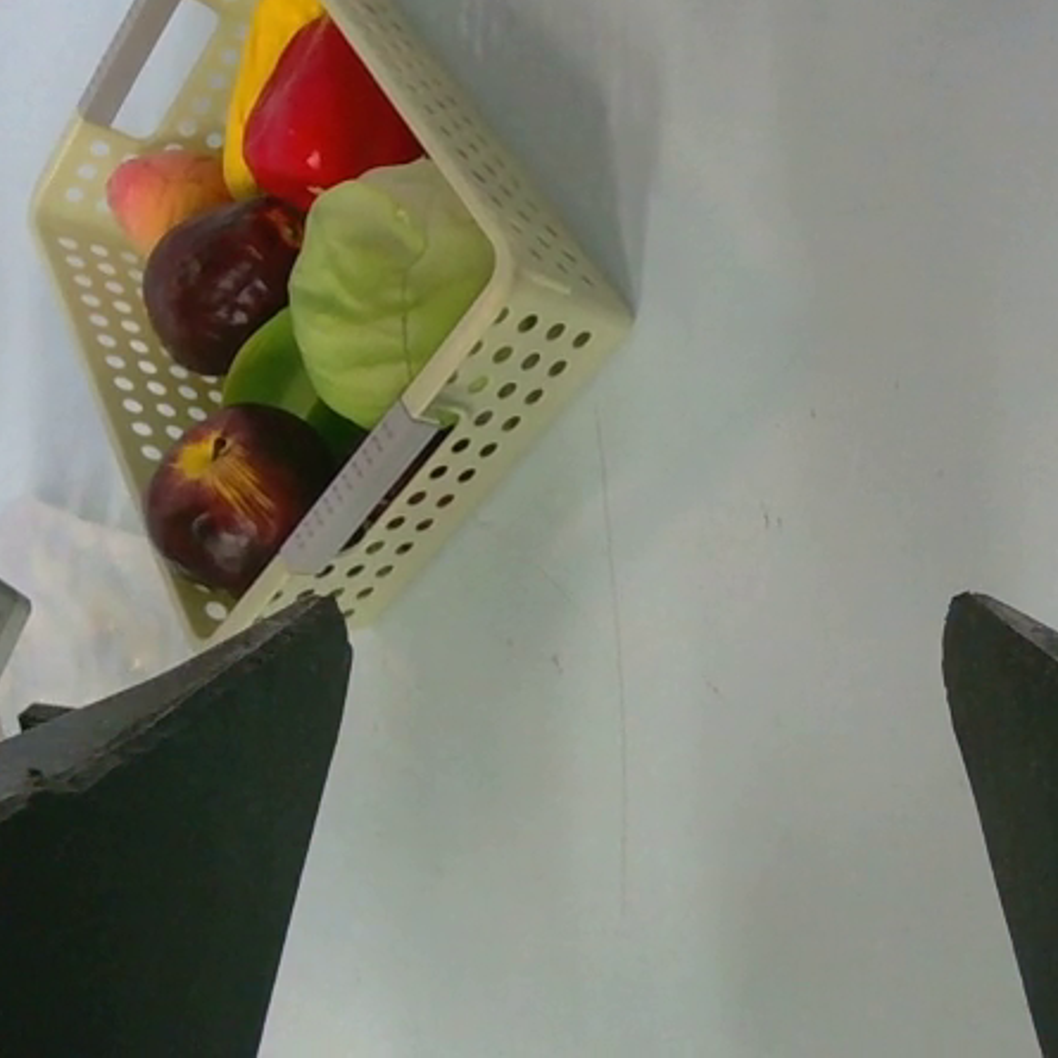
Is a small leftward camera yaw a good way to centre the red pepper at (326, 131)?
Yes
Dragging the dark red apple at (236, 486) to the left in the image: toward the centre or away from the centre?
Away from the centre
